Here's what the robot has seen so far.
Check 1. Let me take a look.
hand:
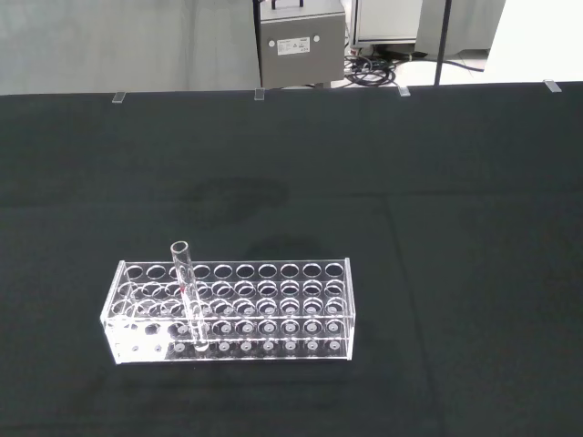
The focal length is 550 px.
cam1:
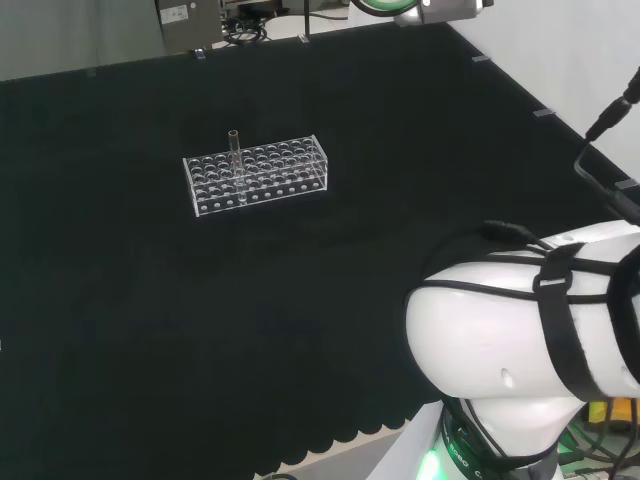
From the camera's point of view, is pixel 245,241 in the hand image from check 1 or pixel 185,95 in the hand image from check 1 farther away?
pixel 185,95 in the hand image from check 1
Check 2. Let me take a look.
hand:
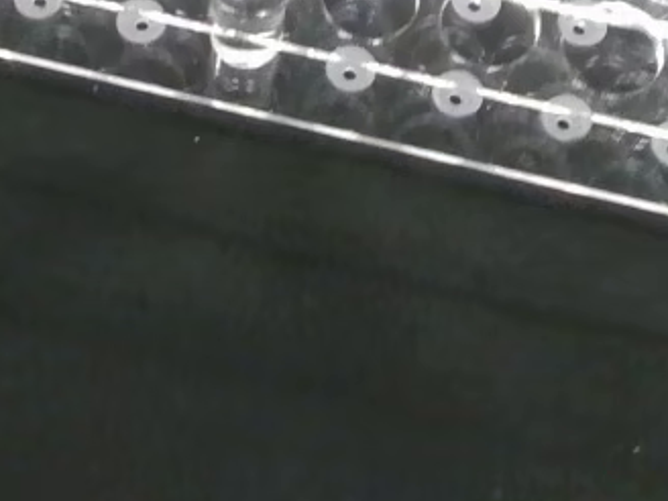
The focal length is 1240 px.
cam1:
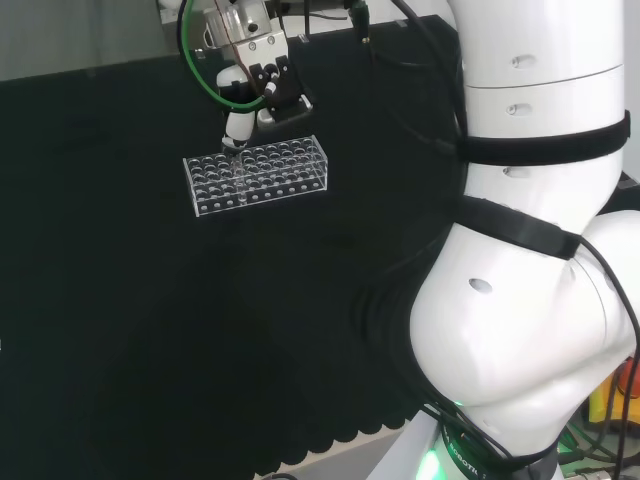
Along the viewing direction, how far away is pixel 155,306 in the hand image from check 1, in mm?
599 mm
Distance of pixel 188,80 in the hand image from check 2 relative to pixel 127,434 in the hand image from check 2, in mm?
79 mm
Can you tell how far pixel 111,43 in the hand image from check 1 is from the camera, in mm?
1456 mm
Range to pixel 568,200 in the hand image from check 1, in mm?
797 mm
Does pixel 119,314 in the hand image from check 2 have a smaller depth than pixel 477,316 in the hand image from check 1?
yes
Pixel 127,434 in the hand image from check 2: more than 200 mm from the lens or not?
yes
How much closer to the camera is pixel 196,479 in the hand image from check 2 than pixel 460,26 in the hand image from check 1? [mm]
2212 mm
